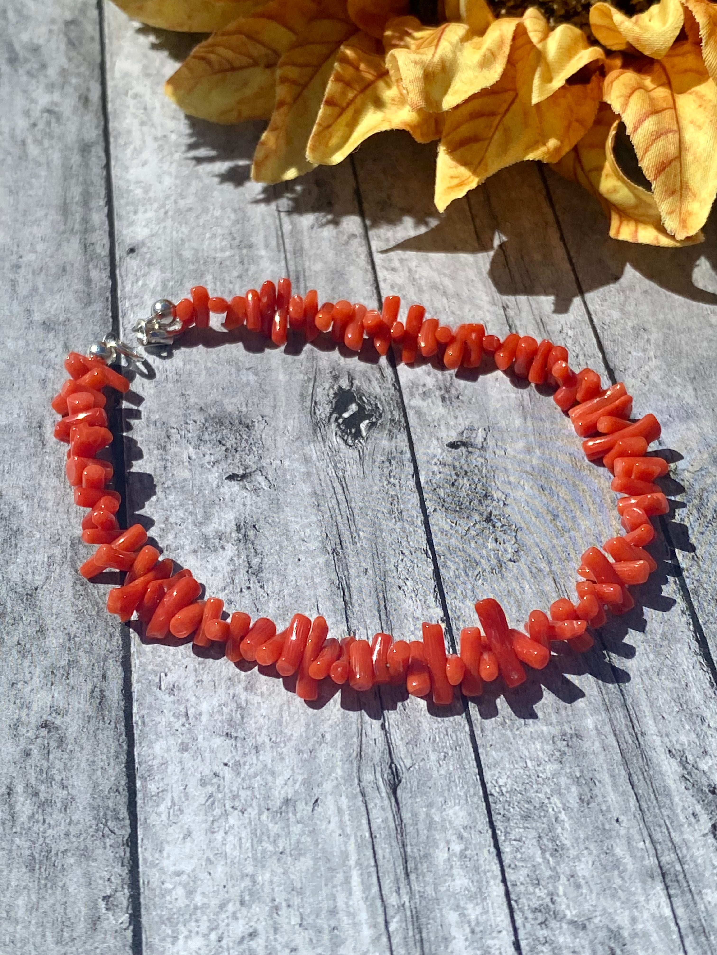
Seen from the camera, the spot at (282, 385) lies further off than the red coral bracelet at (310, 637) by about 2.4 cm.
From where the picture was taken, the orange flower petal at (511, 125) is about 17.8 cm away.
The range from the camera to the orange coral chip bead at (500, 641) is 15.7 cm.
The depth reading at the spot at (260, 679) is 15.8 cm.
